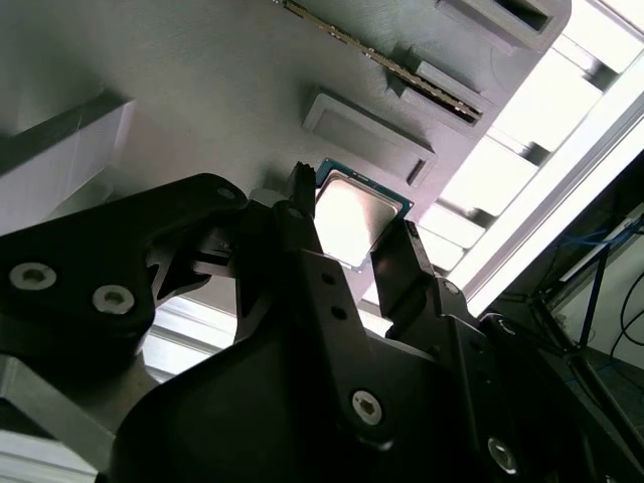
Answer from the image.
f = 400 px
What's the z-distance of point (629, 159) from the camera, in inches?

7 in.

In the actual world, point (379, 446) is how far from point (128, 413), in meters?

0.04 m.

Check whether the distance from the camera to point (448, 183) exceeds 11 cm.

Yes.

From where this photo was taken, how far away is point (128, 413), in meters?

0.06 m.

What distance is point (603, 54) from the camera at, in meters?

0.17 m.

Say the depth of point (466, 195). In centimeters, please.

20 cm.

